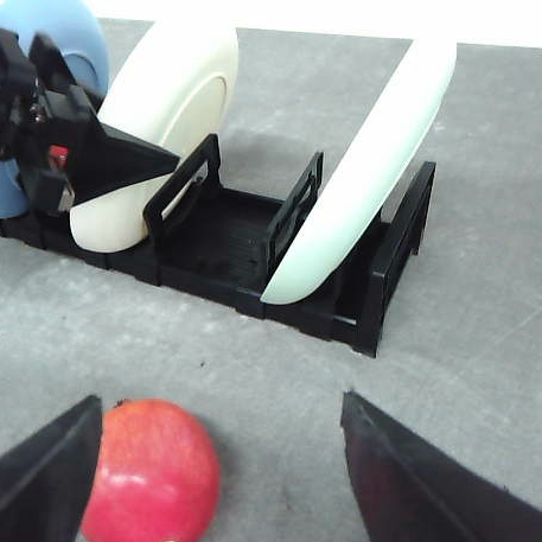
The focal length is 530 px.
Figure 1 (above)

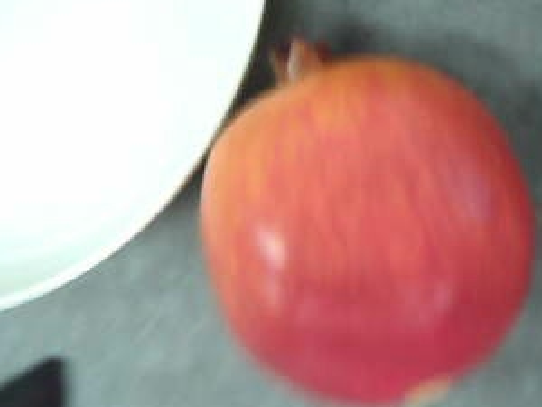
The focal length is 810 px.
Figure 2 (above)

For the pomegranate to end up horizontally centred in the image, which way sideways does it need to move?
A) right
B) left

B

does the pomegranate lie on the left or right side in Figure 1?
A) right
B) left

B

